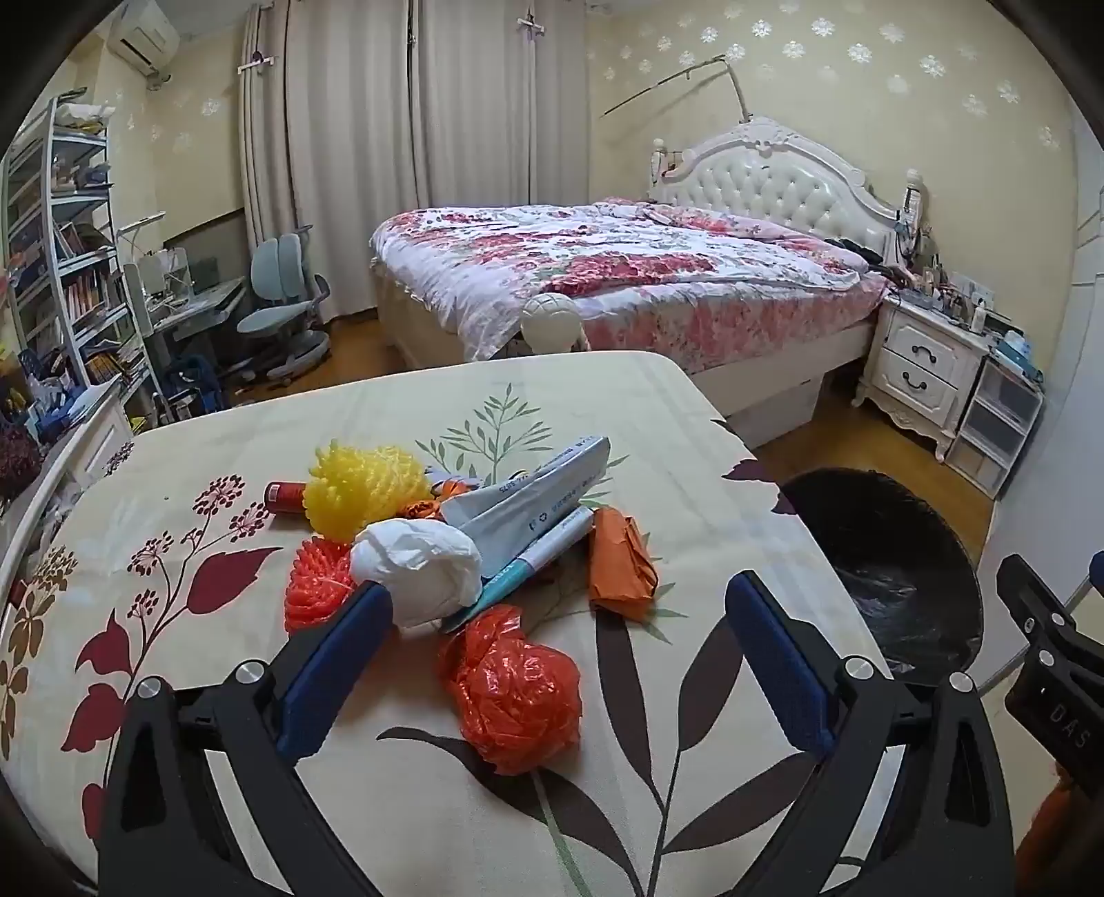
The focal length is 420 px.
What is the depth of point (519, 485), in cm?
20.6
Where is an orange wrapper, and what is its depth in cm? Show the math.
Pixel: (622, 574)
Endpoints: (620, 614), (628, 518)
Size in the image = √((628 − 620)² + (614 − 518)²) = 96 px
Actual size ≈ 5.0 cm
Depth = focal length × actual size ÷ size in the image = 420 × 5.0 ÷ 96 = 21.9 cm
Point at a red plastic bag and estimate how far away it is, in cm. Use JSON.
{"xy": [515, 693], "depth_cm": 13.2}
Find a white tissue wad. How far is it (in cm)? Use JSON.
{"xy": [423, 562], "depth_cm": 15.7}
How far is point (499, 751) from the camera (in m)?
0.125
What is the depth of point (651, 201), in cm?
257.9
